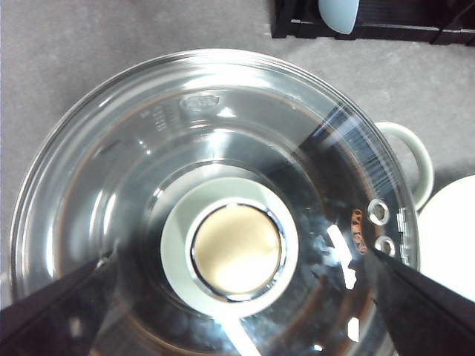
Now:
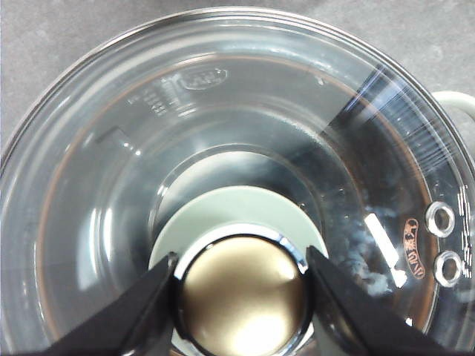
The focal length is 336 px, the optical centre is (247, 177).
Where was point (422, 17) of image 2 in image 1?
[374, 67]
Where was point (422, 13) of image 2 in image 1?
[374, 64]
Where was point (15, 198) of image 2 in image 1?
[43, 187]
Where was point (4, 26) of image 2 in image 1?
[19, 48]
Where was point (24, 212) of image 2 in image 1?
[49, 200]
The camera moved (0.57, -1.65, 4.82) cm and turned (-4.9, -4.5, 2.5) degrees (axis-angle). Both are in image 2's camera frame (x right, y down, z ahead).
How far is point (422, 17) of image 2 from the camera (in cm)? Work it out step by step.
In image 1: (374, 67)
Lens distortion: small
Corrected for the turn = (374, 67) rotated by (4.9, 4.5, -2.5) degrees = (404, 23)
Shift in x = 404 − 422 = -18 px
Pixels from centre = 404 − 247 = 157 px
Depth = (focal length × move right − pixels from centre × move ahead) / shift = (336 × 0.57 − 157 × 4.82) / (-18) = (191.52 − 756.74) / (-18) = -565.22 / (-18) = 31.4 cm
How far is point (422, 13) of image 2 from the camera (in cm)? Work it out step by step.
In image 1: (374, 64)
Lens distortion: small
Corrected for the turn = (374, 64) rotated by (4.9, 4.5, -2.5) degrees = (404, 20)
Shift in x = 404 − 422 = -18 px
Pixels from centre = 404 − 247 = 157 px
Depth = (focal length × move right − pixels from centre × move ahead) / shift = (336 × 0.57 − 157 × 4.82) / (-18) = (191.52 − 756.74) / (-18) = -565.22 / (-18) = 31.4 cm
